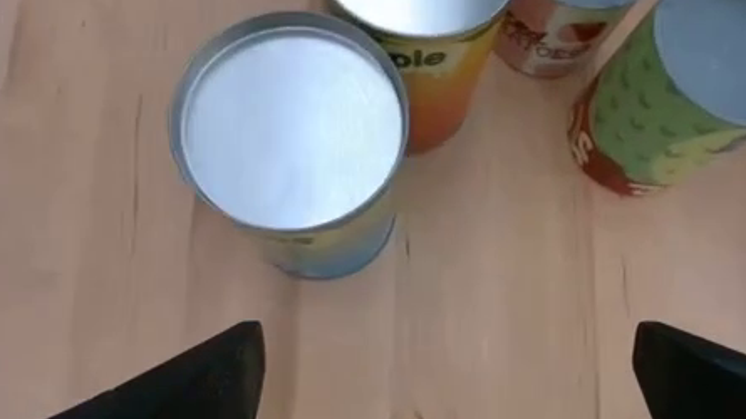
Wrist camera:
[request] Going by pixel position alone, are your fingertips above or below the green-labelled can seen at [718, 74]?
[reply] below
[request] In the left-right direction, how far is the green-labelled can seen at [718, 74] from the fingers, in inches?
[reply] 3.8 inches to the right
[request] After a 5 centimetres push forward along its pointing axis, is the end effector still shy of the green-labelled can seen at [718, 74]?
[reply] yes
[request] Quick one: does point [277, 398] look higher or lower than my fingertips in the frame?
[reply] lower
